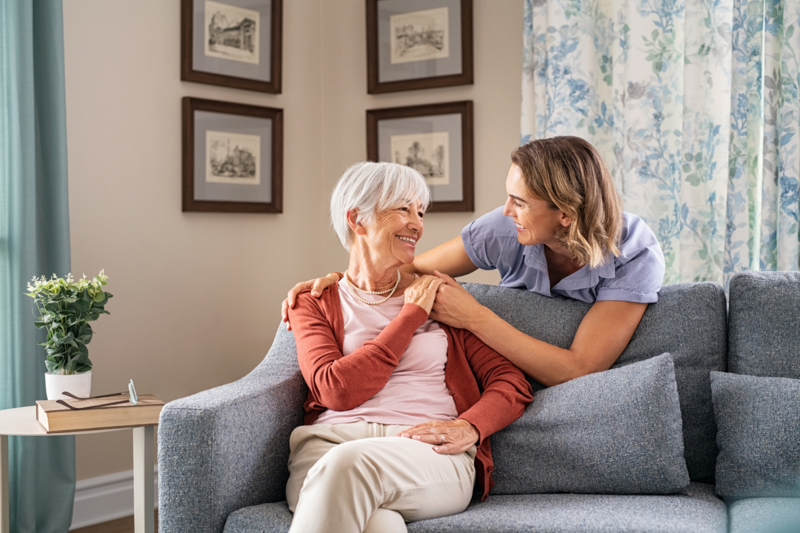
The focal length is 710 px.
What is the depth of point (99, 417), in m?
1.853
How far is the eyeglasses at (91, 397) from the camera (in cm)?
195.9
